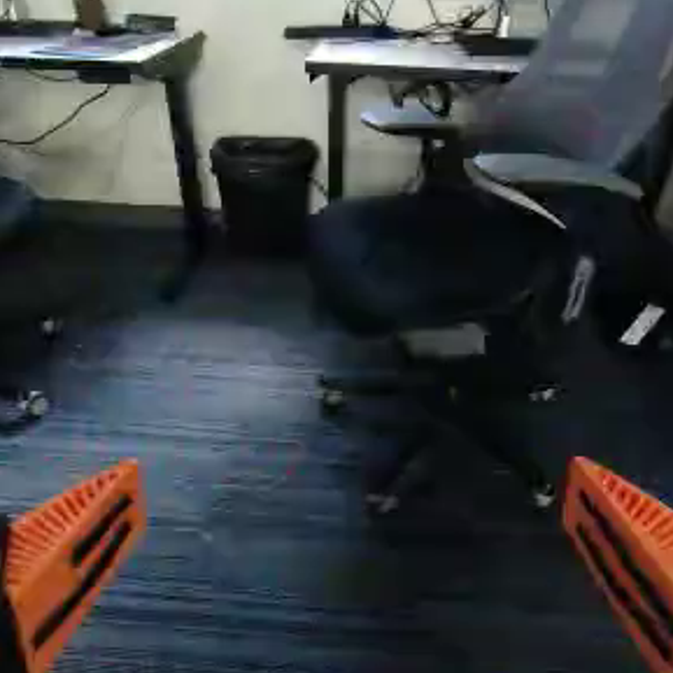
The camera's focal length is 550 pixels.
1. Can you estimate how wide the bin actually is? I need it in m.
0.3 m
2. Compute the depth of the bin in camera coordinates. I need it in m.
2.0 m
